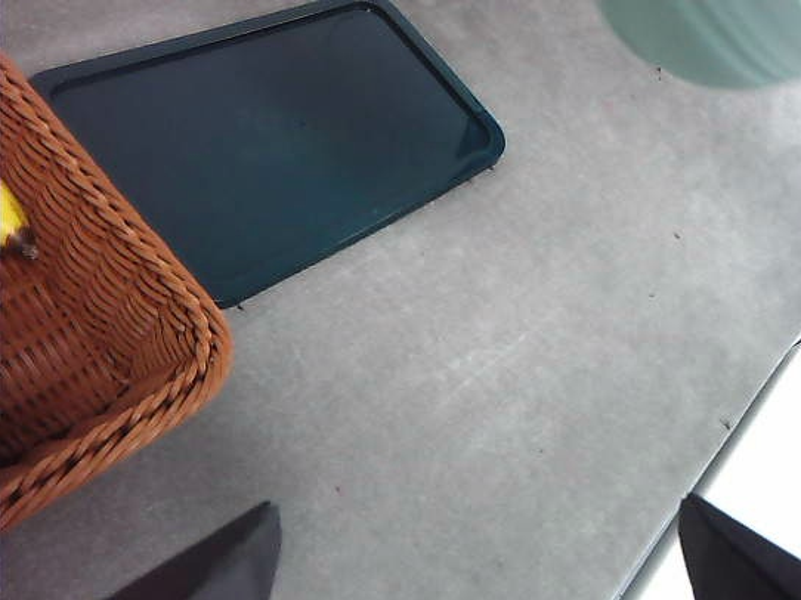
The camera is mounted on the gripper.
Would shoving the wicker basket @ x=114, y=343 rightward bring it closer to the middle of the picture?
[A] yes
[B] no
[A] yes
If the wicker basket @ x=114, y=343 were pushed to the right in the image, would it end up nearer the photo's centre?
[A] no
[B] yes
[B] yes
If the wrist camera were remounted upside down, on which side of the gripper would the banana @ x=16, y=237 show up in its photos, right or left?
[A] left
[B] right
[B] right
